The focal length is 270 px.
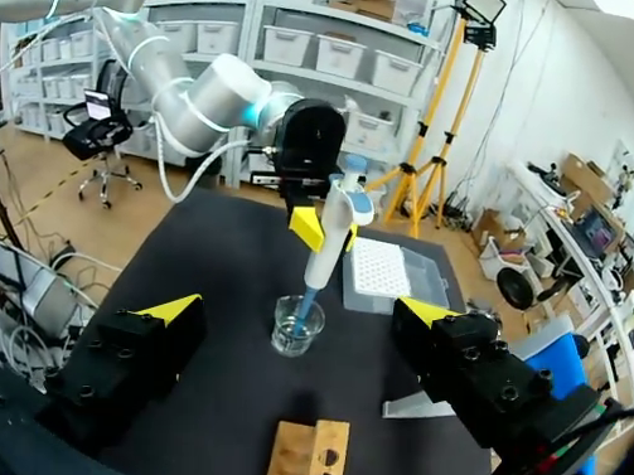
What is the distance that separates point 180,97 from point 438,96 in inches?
57.05

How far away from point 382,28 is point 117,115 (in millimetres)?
1688

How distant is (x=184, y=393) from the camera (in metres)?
0.285

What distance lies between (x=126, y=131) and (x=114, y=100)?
0.241m

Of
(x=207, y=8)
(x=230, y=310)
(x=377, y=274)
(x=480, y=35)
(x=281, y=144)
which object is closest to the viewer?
(x=281, y=144)

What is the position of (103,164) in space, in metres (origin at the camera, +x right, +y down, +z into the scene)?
(-1.869, -0.585, 1.720)

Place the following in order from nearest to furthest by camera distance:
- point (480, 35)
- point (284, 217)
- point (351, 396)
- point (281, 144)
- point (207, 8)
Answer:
point (281, 144)
point (351, 396)
point (284, 217)
point (480, 35)
point (207, 8)

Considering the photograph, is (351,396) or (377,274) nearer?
(351,396)

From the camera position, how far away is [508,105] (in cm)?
170.2

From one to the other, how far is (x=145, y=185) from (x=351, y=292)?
1.882 m

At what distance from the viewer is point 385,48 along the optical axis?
1.548 metres

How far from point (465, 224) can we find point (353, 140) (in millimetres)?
1477

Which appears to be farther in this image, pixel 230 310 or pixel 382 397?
pixel 230 310

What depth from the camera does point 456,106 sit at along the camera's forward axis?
1784 mm

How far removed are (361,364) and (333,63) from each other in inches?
60.61

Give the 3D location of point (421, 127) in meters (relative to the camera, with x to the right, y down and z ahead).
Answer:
(0.645, -0.644, 1.426)

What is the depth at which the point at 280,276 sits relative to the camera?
485 mm

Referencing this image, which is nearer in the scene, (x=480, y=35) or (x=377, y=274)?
(x=377, y=274)

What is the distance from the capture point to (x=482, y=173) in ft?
7.085

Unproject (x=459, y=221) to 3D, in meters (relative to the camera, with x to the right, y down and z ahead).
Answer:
(1.367, -0.122, 2.293)

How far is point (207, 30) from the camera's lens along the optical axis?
1177 mm

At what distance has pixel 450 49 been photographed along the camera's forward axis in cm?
110.9

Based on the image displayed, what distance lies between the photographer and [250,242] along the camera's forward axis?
0.529 metres
